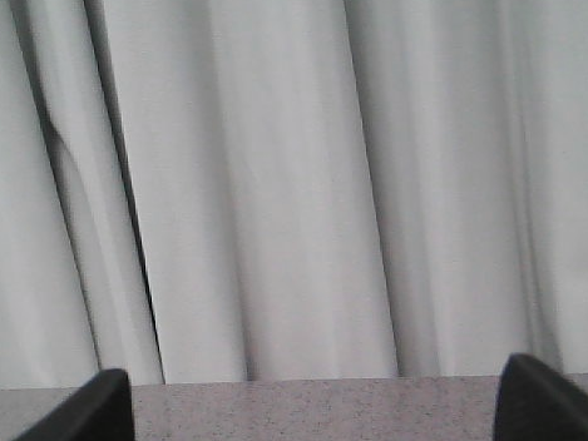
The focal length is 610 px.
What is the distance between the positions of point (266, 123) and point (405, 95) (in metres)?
0.149

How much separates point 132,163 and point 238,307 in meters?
0.195

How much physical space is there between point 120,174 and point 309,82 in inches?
9.27

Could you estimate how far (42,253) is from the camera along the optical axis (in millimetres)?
698

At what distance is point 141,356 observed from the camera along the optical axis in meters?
0.705

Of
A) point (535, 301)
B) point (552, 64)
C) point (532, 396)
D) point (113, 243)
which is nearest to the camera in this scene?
point (532, 396)

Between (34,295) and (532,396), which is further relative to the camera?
(34,295)

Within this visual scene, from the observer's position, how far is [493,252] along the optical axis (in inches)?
24.41

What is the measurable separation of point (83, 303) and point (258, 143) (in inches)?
11.02

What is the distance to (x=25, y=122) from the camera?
0.686 m

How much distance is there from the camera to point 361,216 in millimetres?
634

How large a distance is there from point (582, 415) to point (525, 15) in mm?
578

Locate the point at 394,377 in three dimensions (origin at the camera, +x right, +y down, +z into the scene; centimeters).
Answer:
(10.9, 17.0, 65.6)

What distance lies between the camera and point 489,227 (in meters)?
0.617

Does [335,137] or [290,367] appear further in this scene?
[290,367]

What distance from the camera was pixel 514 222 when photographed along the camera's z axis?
61.7 cm

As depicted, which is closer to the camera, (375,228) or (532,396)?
(532,396)

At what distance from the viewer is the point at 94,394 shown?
10.1 cm

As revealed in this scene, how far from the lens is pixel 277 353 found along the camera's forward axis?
27.56 inches

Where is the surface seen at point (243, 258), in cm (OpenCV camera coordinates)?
(-5.7, 4.3, 69.3)

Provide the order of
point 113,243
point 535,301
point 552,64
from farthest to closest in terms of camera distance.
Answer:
1. point 113,243
2. point 535,301
3. point 552,64

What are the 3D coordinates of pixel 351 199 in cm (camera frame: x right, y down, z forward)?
(5.9, -2.1, 63.0)

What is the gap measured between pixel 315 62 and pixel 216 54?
0.383ft
